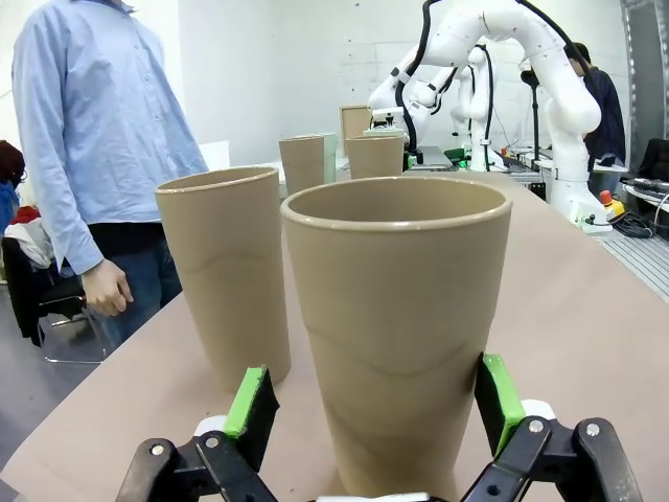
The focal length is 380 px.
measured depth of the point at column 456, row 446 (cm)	15.2
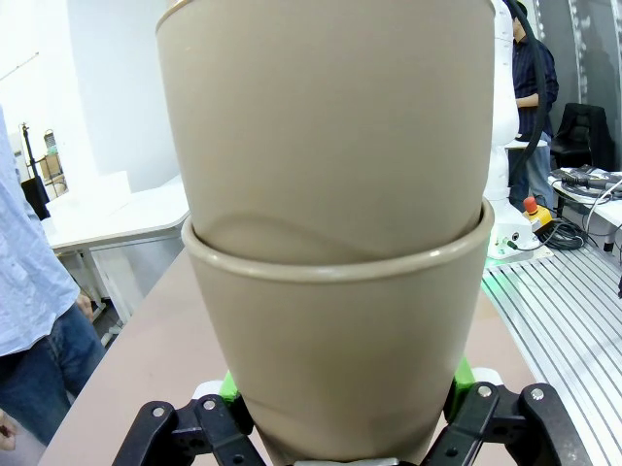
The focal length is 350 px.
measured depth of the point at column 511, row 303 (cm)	65.6
